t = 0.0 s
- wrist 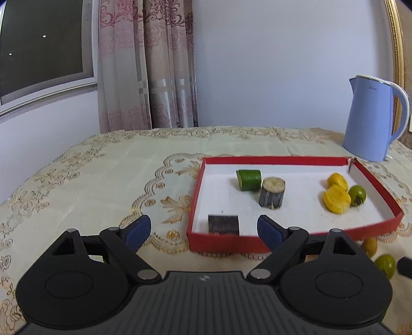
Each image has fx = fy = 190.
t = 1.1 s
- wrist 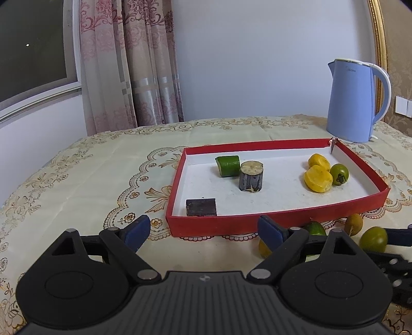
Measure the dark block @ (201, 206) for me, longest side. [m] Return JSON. {"result_m": 0.033}
